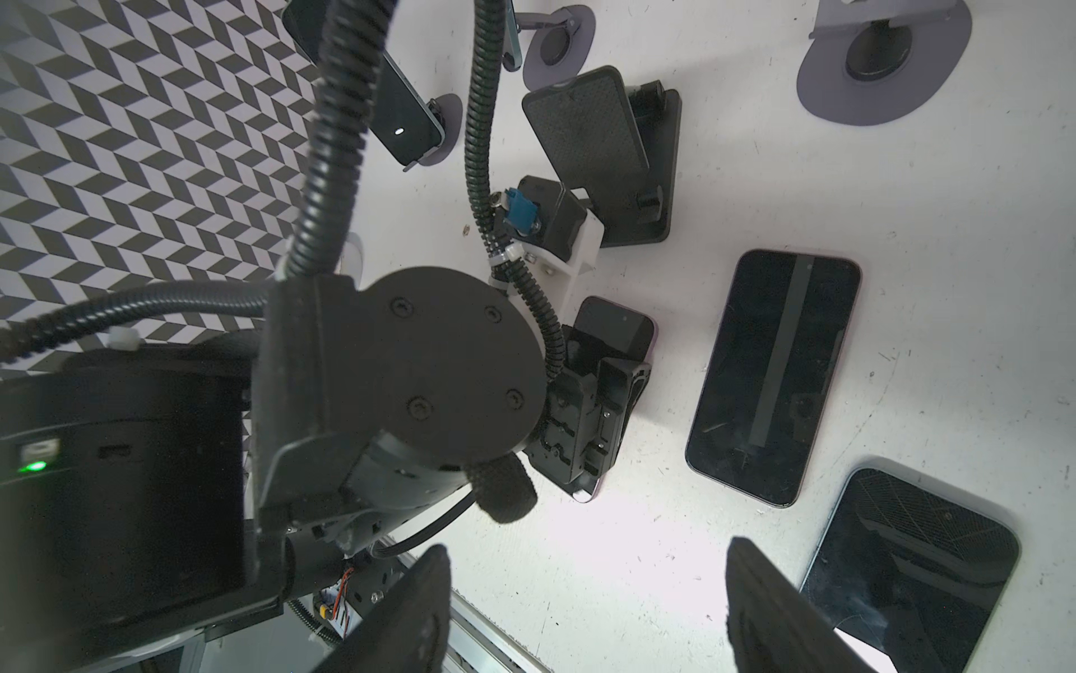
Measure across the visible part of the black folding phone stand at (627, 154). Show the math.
Real size ~ 11.6 cm
Edge pixels: (586, 72), (667, 235)
Size in pixels = sqrt((667 - 586)**2 + (235 - 72)**2) = 182 px
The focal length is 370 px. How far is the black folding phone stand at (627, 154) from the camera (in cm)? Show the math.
Depth = focal length * real size / size in pixels = 370 * 11.6 / 182 = 23.6 cm
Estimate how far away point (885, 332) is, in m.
0.218
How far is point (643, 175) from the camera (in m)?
0.252
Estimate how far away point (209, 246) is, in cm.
51.0
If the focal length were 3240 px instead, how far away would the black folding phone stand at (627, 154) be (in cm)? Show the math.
Depth = focal length * real size / size in pixels = 3240 * 11.6 / 182 = 206.5 cm
